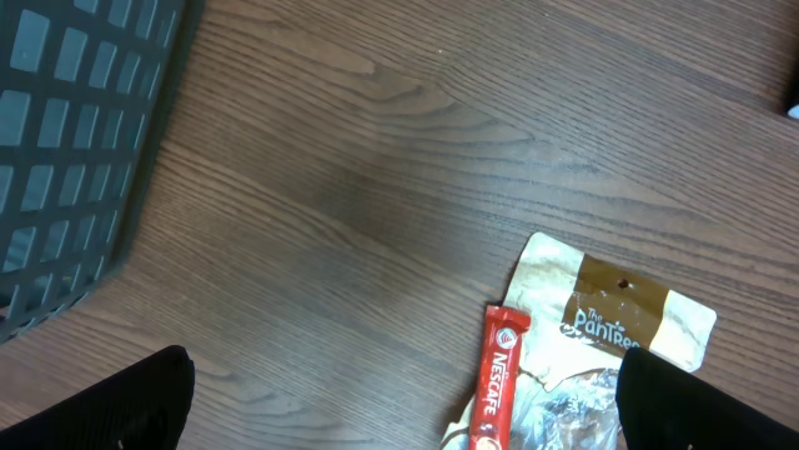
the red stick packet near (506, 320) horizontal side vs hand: Right.
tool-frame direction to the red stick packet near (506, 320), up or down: Down.
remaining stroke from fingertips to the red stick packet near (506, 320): 0.175 m.
